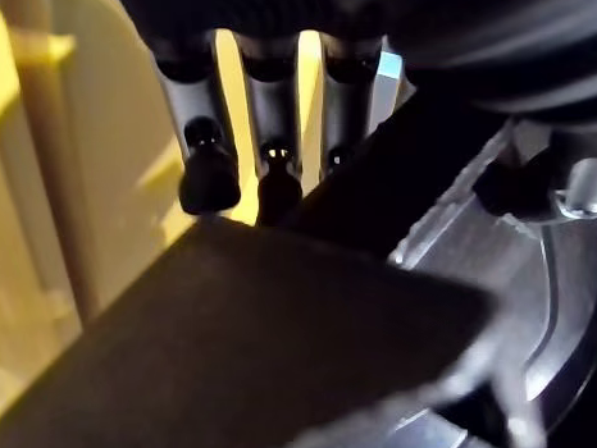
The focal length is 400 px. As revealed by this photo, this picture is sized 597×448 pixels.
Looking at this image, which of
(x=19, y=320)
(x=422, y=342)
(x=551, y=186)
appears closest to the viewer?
(x=422, y=342)

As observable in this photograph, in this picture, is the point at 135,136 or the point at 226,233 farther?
the point at 135,136

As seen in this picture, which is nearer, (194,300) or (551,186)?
(194,300)

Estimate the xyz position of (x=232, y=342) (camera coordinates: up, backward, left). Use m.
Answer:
(-0.019, -0.062, 0.011)

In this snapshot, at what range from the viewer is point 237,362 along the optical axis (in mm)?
60

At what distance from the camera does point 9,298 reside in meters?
0.158

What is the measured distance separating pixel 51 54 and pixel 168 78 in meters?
0.047

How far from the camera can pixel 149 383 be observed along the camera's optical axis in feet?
0.202

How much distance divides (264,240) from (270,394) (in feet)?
0.089

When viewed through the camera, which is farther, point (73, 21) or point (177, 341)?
point (73, 21)

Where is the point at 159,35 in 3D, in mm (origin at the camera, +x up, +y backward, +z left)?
(42, -98, 31)

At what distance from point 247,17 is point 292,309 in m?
0.058

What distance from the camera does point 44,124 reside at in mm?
141

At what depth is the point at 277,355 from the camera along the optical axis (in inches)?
2.48

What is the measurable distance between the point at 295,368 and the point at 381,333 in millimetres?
15

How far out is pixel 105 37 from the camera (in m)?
0.149

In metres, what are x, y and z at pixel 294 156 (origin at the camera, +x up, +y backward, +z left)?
(0.023, -0.145, 0.002)

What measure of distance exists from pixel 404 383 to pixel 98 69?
0.483 ft

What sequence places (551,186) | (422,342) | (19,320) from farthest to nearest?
(19,320), (551,186), (422,342)

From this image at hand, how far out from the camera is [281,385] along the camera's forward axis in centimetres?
6.1

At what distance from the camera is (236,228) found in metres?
0.077

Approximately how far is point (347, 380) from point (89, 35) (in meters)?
0.142

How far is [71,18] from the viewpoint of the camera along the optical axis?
0.138 meters
